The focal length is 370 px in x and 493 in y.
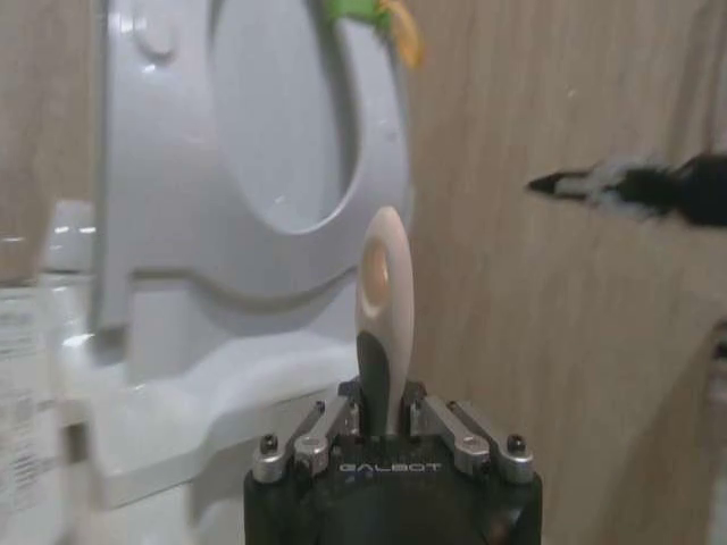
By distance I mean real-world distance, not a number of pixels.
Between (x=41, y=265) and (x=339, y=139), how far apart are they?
37.9 cm

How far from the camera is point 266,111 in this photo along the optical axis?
46.7 cm

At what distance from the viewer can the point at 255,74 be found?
0.455 meters

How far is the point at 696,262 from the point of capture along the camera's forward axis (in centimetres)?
55.6

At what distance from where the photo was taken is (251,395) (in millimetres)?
422

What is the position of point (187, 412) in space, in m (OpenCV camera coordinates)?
(-0.182, 0.102, 0.373)

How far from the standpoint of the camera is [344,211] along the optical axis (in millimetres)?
472

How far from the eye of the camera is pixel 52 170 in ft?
1.841

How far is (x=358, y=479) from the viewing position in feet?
0.379

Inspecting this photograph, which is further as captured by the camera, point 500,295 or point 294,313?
point 500,295

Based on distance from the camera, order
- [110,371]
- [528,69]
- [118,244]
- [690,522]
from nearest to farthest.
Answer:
[118,244], [110,371], [690,522], [528,69]

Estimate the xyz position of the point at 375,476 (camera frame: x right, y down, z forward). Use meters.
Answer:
(0.002, 0.047, 0.117)

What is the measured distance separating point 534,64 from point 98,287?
0.745 m

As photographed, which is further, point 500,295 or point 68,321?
point 500,295

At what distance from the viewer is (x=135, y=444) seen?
0.334 m

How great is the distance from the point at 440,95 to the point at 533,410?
546 millimetres

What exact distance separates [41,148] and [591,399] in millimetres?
941
